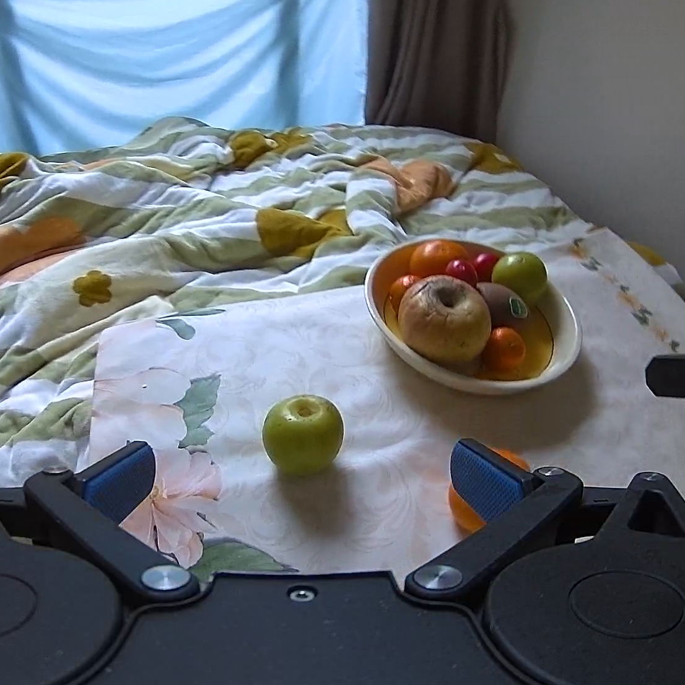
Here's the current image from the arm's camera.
what is distance of the bowl to the camera

The camera is 39.1 centimeters from the bowl.

Teleop here, how wide is the green apple at pixel column 303, row 428 so I can set the jaws?

The green apple at pixel column 303, row 428: about 5.0 centimeters.

What's the distance to the green apple at pixel column 303, row 428 from the camera position?

About 27.3 centimeters from the camera.

How far away does the light blue sheet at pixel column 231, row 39 sit from the point where this was shot?

About 124.7 centimeters.

What's the spatial distance between the bowl at pixel column 555, row 308 and the light blue sheet at pixel column 231, row 39?

It comes to 134.9 centimeters.

